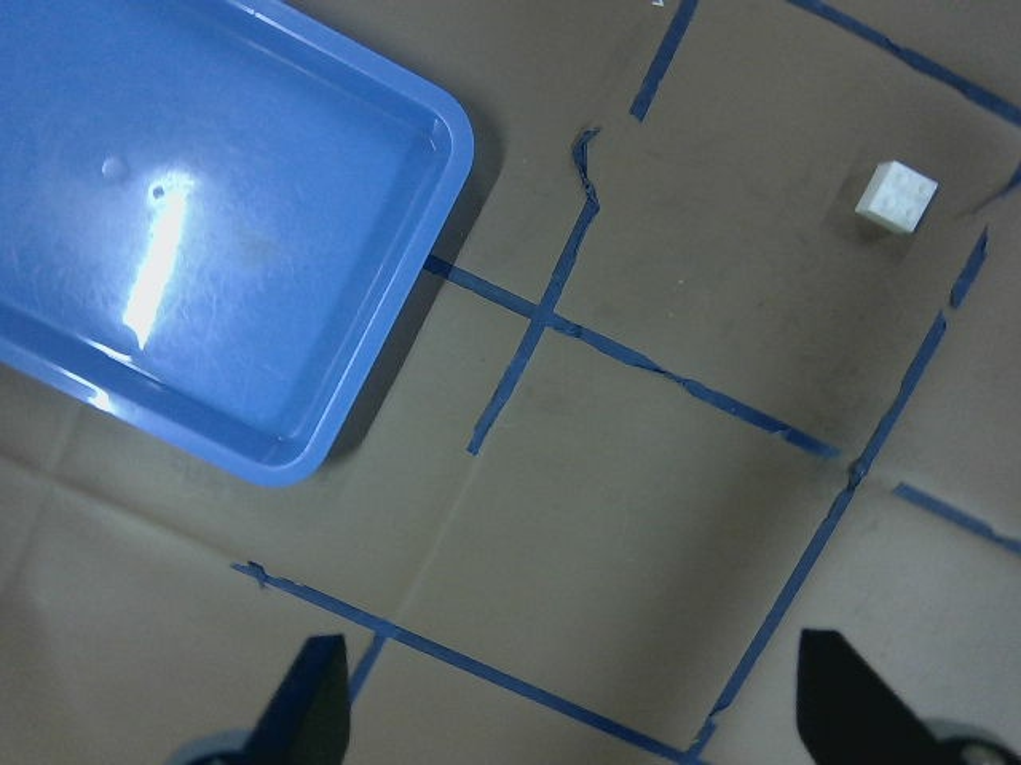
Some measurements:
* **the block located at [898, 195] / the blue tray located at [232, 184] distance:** 16 inches.
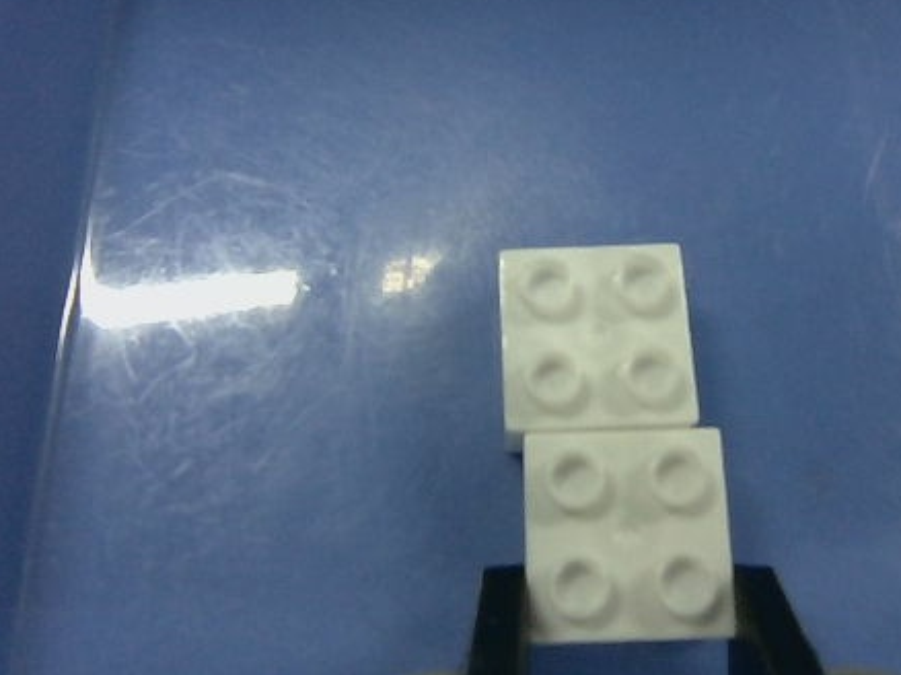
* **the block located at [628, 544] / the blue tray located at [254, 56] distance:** 5 inches.
